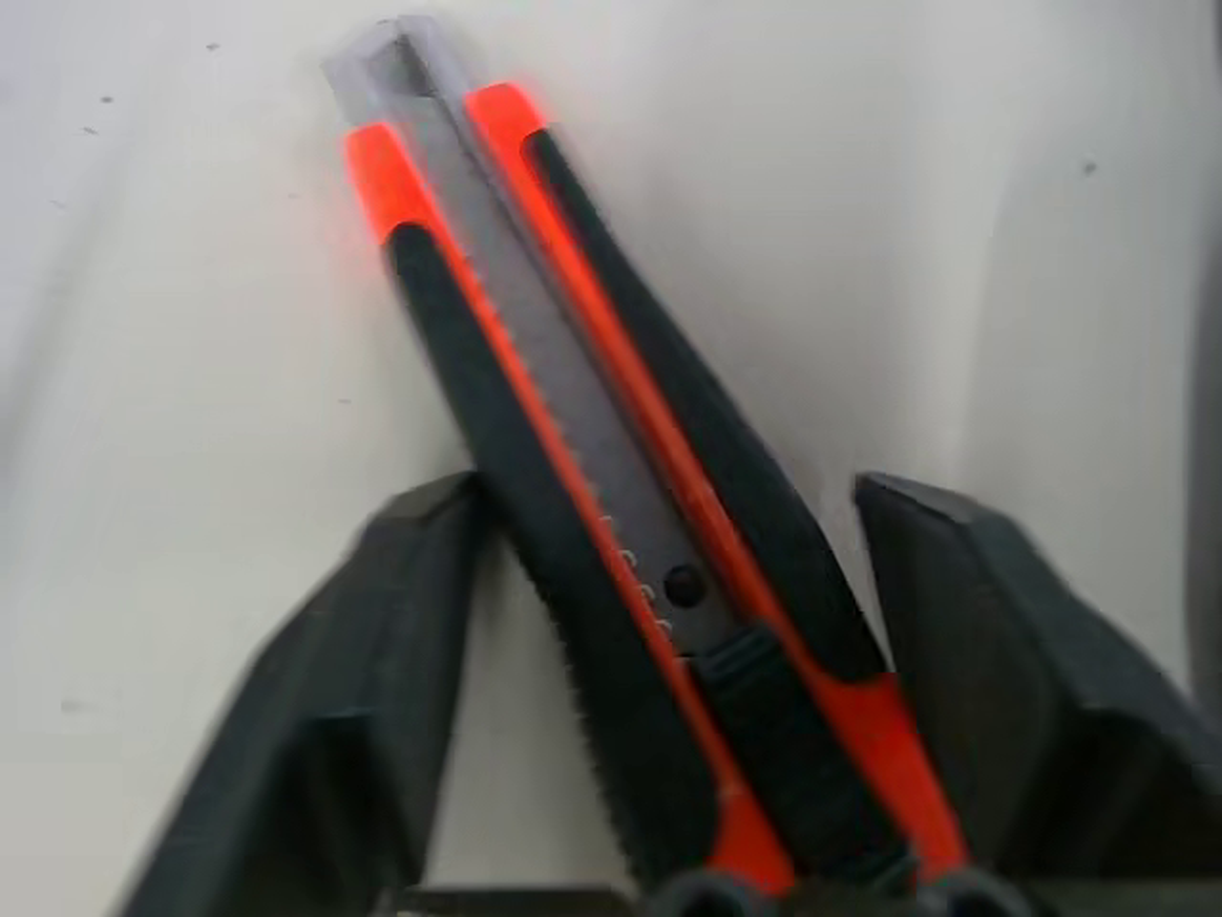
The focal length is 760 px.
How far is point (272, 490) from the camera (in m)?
0.100
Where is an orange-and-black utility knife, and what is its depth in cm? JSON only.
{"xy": [757, 749], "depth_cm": 8.0}
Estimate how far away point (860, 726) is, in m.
0.081
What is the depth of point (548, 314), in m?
0.099
